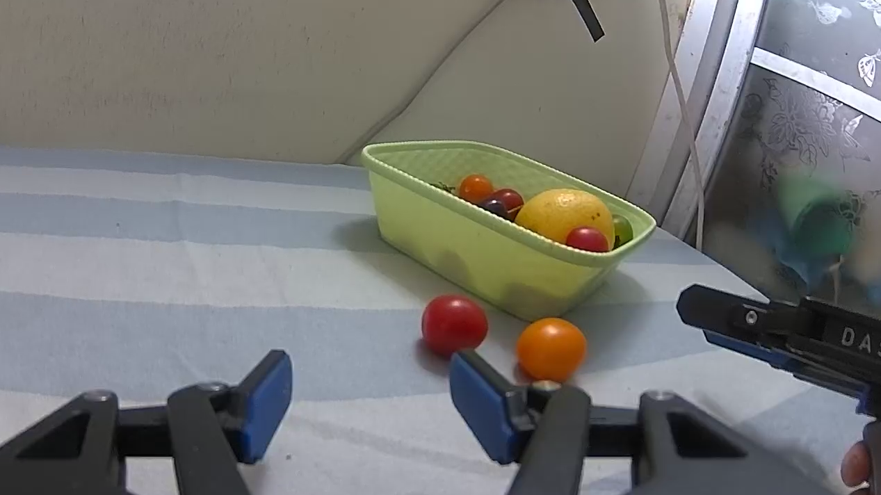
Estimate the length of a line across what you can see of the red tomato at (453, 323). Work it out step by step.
Physical size ≈ 2.9 cm
Edge pixels: (421, 335), (484, 312)
Size in pixels = √((484 − 421)² + (335 − 312)²) = 67 px
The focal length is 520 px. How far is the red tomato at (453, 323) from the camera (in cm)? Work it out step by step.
Depth = focal length × physical size ÷ size in pixels = 520 × 2.9 ÷ 67 = 22.5 cm
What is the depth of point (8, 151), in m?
0.340
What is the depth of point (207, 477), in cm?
6.9
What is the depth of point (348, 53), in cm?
44.1
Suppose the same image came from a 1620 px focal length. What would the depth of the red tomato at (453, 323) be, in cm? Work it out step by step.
Depth = focal length × physical size ÷ size in pixels = 1620 × 2.9 ÷ 67 = 70.1 cm
